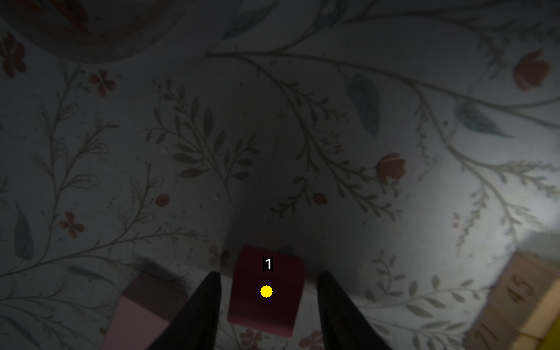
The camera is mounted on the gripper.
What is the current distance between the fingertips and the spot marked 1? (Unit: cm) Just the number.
1.1
